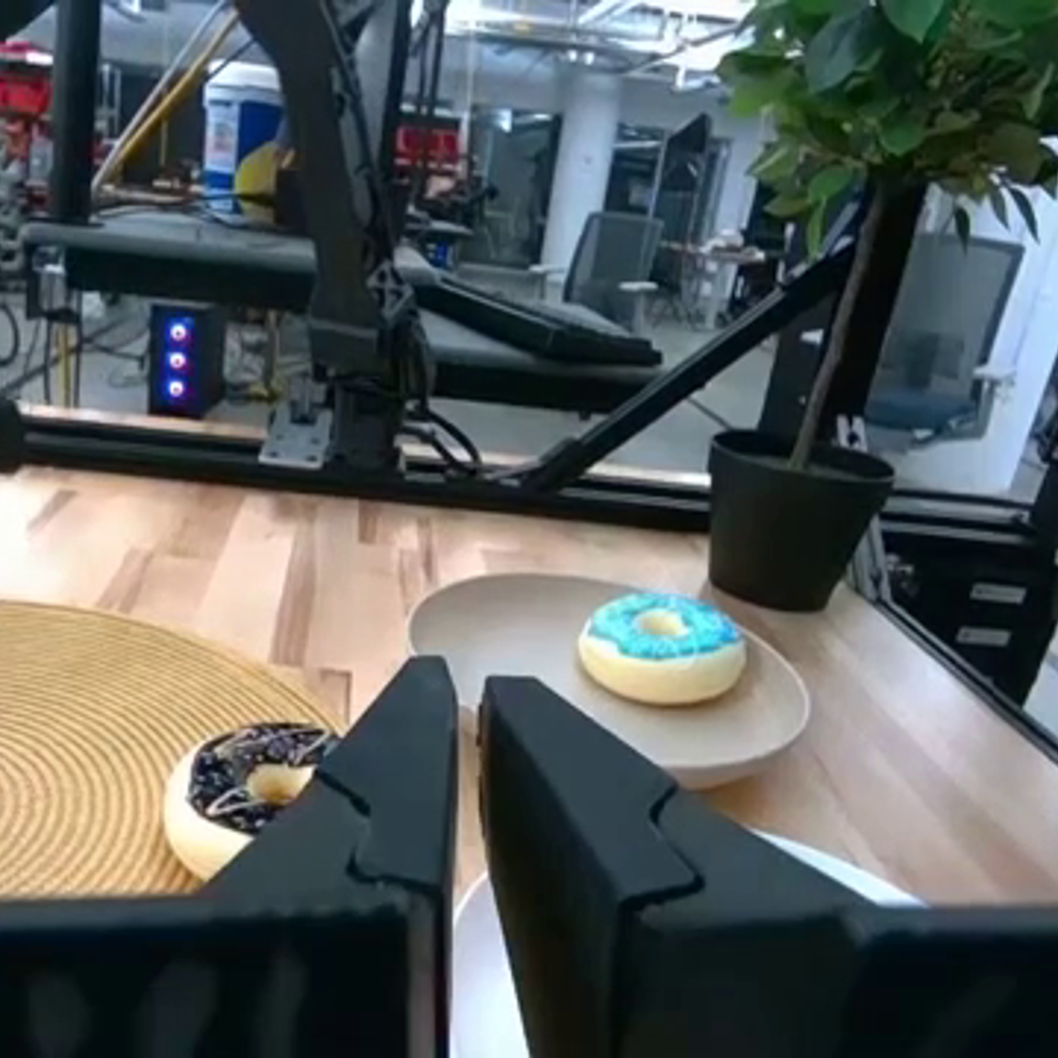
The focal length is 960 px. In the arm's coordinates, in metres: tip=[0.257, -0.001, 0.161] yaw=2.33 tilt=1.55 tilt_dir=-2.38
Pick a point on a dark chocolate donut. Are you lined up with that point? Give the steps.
Dark chocolate donut: at (268, 745)
Where the gripper would land, going straight down: below the image
Offset right in the image ≈ -0.043 m
Offset up in the image ≈ 0.220 m
Image right, in the arm's axes = (cos(yaw), sin(yaw)) = (cos(2.33), sin(2.33)) = (-0.688, 0.725)
Image up, in the arm's axes = (-sin(yaw), cos(yaw)) = (-0.725, -0.688)
Move = offset right * image right + offset up * image up = -0.043 * (-0.688, 0.725) + 0.220 * (-0.725, -0.688) = (-0.130, -0.183) m
Target = tip + move = (0.257, -0.001) + (-0.130, -0.183) = (0.127, -0.184) m
Distance to move = sqrt((-0.130)^2 + (-0.183)^2) = 0.224 m
Lined up (within 0.02 m)? 0.224 >= 0.02, so no
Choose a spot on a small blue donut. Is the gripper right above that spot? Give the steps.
Small blue donut: at (712, 633)
Where the gripper would land, going straight down: below the image
Offset right in the image ≈ 0.174 m
Offset up in the image ≈ 0.355 m
Image right, in the arm's axes = (cos(yaw), sin(yaw)) = (cos(2.33), sin(2.33)) = (-0.688, 0.725)
Image up, in the arm's axes = (-sin(yaw), cos(yaw)) = (-0.725, -0.688)
Move = offset right * image right + offset up * image up = 0.174 * (-0.688, 0.725) + 0.355 * (-0.725, -0.688) = (-0.377, -0.118) m
Target = tip + move = (0.257, -0.001) + (-0.377, -0.118) = (-0.120, -0.119) m
Distance to move = sqrt((-0.377)^2 + (-0.118)^2) = 0.395 m
Lined up (within 0.02 m)? 0.395 >= 0.02, so no
